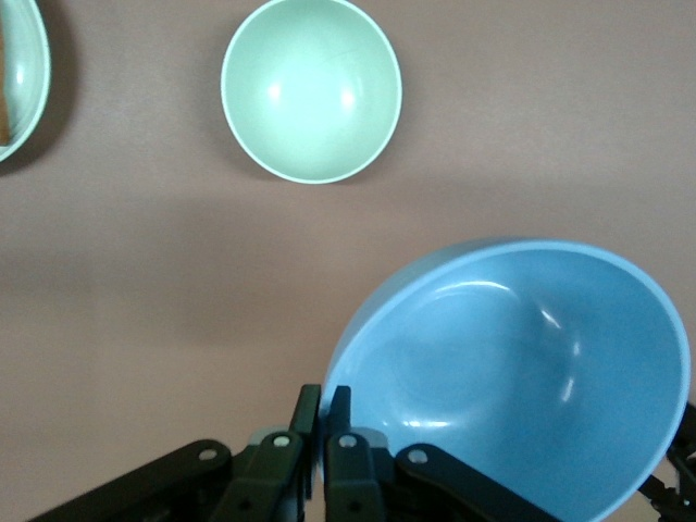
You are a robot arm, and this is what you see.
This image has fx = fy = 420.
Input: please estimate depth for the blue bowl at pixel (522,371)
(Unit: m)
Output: 0.190
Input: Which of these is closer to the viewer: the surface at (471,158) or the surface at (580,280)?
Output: surface at (580,280)
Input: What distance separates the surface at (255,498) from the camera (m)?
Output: 0.088
